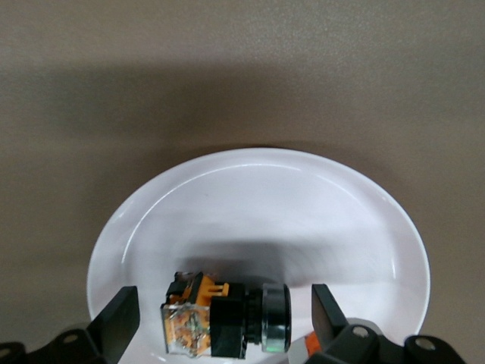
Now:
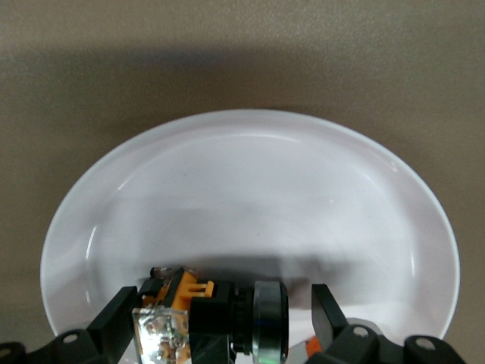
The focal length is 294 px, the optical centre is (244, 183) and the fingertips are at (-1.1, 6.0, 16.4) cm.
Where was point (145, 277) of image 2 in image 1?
[171, 279]
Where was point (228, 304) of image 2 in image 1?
[242, 302]
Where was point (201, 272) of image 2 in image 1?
[218, 276]
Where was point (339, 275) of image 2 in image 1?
[332, 273]
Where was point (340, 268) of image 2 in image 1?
[333, 269]
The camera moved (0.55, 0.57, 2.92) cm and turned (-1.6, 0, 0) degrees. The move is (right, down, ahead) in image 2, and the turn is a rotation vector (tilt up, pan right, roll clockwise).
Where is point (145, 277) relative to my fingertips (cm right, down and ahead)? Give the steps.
Same point in image 1: (171, 279)
Lens distortion: small
Corrected for the turn = (171, 279) rotated by (1.6, 0, 0) degrees = (172, 270)
Shift in x = 172 - 145 = 27 px
Pixels from centre = 172 - 244 = -72 px
Depth = (focal length × move right - pixels from centre × move ahead) / shift = (294 × 0.55 - (-72) × 2.92) / 27 = (161.7 - (-210.24)) / 27 = 371.94 / 27 = 13.8 cm
Right of the camera = (x - centre x) × depth / focal length = (145 - 244) × 13.8 / 294 = -4.6 cm
Down from the camera = (y - centre y) × depth / focal length = (277 - 183) × 13.8 / 294 = 4.4 cm
From the fingertips = (right, down, depth) - fingertips = (-4.6, 4.4, 13.8) - (-1.1, 6.0, 16.4) = (-3.5, -1.6, -2.6) cm
Between the fingers? no
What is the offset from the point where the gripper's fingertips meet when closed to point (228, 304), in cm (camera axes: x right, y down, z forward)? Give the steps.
Same point in image 1: (242, 302)
Lens distortion: small
Corrected for the turn = (242, 302) rotated by (1.6, 0, 0) degrees = (242, 293)
Shift in x = 242 - 228 = 14 px
Pixels from centre = 242 - 244 = -2 px
Depth = (focal length × move right - pixels from centre × move ahead) / shift = (294 × 0.55 - (-2) × 2.92) / 14 = (161.7 - (-5.84)) / 14 = 167.54 / 14 = 12.0 cm
Right of the camera = (x - centre x) × depth / focal length = (228 - 244) × 12.0 / 294 = -0.7 cm
Down from the camera = (y - centre y) × depth / focal length = (304 - 183) × 12.0 / 294 = 4.9 cm
From the fingertips = (right, down, depth) - fingertips = (-0.7, 4.9, 12.0) - (-1.1, 6.0, 16.4) = (0.4, -1.1, -4.4) cm
Between the fingers? maybe
